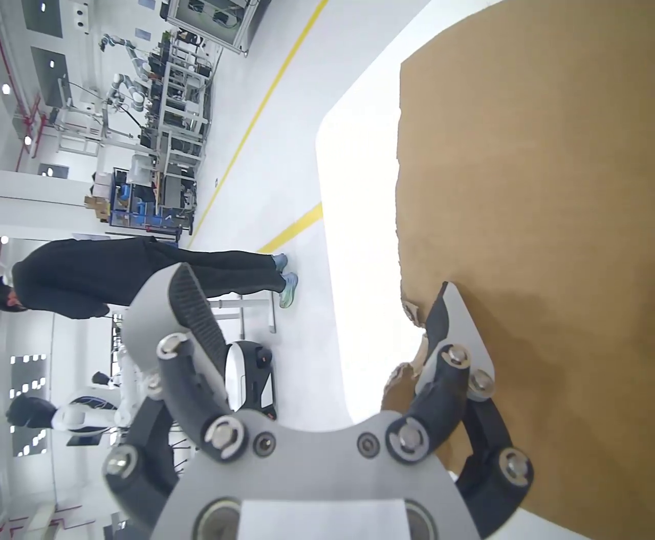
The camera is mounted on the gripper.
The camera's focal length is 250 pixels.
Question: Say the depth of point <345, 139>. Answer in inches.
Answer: ~17.6 in

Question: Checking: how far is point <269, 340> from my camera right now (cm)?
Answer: ~199.7 cm

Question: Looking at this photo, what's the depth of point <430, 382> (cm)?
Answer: ~7.8 cm

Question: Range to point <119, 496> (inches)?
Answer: ~2.1 in

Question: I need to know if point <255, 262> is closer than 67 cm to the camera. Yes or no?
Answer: No

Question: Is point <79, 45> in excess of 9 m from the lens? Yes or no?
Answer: No

